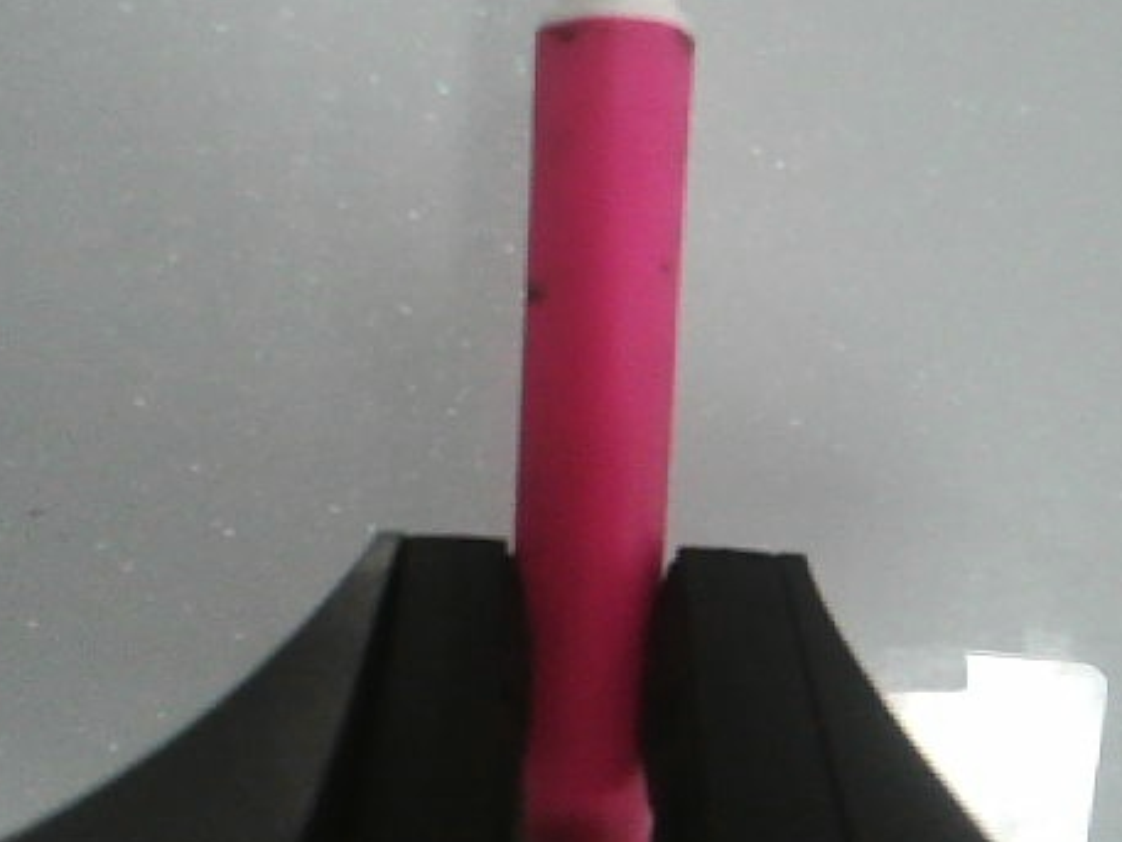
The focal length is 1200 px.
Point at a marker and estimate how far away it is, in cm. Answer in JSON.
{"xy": [615, 50], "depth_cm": 10.3}
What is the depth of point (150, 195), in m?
0.144
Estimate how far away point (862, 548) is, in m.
0.157
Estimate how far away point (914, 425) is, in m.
0.156
